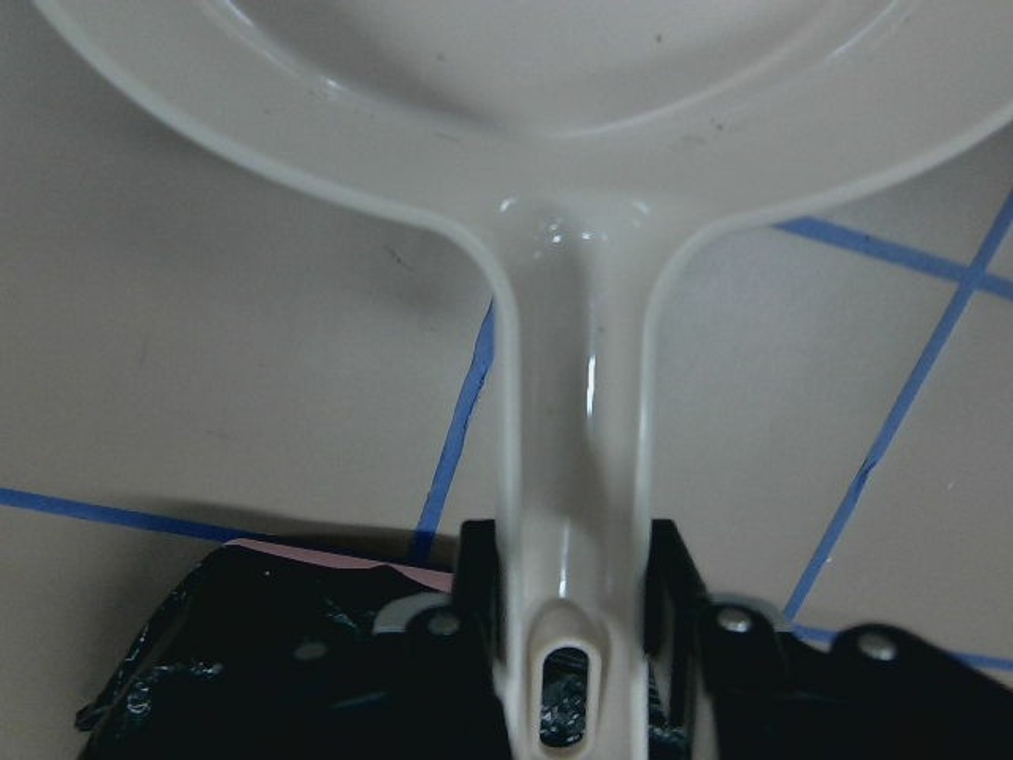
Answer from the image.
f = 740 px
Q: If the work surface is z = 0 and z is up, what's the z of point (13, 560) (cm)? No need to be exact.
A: It's 0 cm up.
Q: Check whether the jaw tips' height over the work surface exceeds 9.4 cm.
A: Yes.
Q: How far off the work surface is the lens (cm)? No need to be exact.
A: It's 35 cm up.
